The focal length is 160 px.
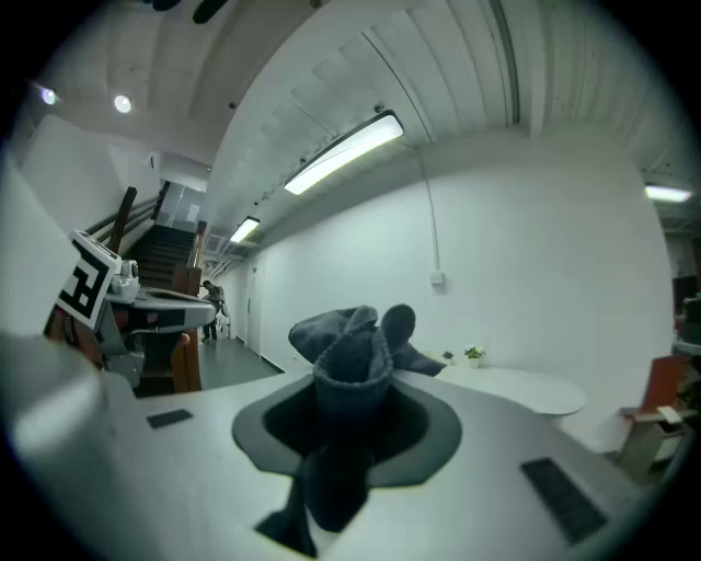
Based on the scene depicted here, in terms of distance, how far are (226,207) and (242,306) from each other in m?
2.616

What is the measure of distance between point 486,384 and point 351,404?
0.968 metres

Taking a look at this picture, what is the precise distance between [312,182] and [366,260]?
0.879 m

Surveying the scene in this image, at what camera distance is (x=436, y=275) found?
1.059 m

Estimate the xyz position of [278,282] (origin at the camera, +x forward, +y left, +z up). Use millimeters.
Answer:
(2603, 1215, 13)

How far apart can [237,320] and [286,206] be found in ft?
12.133

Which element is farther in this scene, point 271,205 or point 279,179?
point 271,205

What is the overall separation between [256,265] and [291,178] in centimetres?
271.4

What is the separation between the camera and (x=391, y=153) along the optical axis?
1.370 metres

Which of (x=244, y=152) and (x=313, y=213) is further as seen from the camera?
(x=313, y=213)

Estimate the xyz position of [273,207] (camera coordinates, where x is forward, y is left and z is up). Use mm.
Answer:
(2375, 1266, 1208)

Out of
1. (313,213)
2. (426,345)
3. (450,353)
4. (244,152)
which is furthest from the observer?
(313,213)

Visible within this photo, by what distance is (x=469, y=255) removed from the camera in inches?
37.85

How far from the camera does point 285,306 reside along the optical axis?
7.805 ft

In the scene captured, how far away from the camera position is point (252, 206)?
2.264 meters

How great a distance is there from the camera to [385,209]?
4.696 ft

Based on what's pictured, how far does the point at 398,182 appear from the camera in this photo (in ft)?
4.492

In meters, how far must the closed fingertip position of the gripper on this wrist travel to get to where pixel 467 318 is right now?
1.131

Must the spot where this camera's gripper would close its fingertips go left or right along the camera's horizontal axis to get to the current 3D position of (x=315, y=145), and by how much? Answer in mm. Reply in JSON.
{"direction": "left", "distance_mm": 341}

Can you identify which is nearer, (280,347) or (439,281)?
(439,281)

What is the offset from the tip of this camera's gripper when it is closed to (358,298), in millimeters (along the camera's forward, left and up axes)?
(1410, -67, -92)

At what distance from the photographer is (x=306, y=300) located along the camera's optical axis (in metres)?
2.048

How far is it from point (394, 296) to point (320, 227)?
1.332 metres

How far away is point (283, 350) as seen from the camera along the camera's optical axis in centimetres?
229.7

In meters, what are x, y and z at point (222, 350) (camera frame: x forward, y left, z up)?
(2.878, 2.774, -1.442)

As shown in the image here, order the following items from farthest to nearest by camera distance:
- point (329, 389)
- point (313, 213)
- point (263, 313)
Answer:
point (263, 313), point (313, 213), point (329, 389)

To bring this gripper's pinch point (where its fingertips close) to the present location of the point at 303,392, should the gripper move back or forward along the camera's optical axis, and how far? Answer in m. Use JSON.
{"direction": "back", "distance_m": 0.037}
